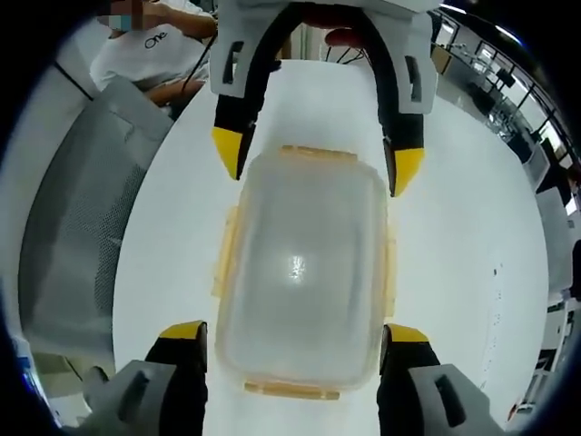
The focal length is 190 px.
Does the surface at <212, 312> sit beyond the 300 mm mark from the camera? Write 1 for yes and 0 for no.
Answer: 0
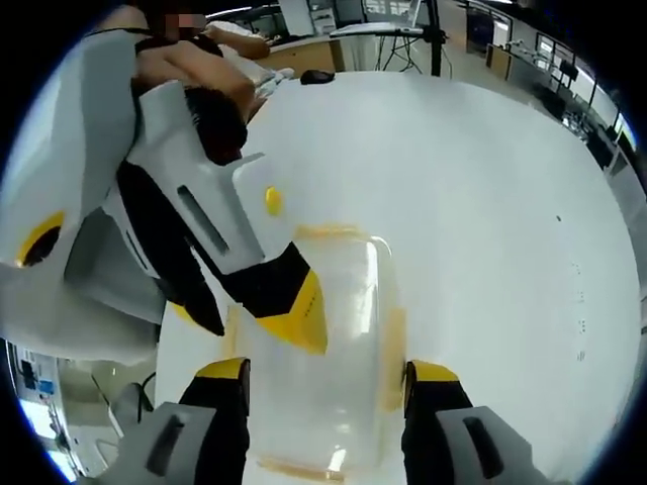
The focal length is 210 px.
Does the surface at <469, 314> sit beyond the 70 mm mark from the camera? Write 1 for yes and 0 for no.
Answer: 1
